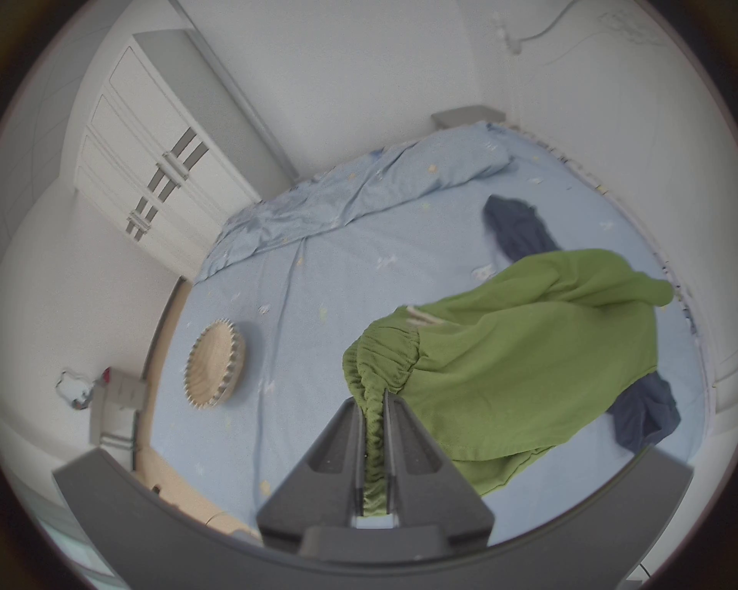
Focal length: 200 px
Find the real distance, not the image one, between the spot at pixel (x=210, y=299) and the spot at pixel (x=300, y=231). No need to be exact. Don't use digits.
fifty-five centimetres
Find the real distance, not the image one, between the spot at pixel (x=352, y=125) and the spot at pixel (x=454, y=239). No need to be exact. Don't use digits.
one hundred thirty-one centimetres
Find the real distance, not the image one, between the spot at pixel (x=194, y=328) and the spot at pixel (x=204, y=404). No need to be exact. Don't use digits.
fifty-three centimetres
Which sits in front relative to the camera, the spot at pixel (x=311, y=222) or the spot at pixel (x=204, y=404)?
the spot at pixel (x=204, y=404)
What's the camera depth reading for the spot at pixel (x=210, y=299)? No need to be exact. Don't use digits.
seventy-eight centimetres
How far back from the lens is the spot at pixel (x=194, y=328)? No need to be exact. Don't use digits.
seventy-two centimetres
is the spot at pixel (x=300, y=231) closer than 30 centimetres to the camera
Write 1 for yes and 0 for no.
0
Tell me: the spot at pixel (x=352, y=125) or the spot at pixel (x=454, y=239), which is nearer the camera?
the spot at pixel (x=454, y=239)
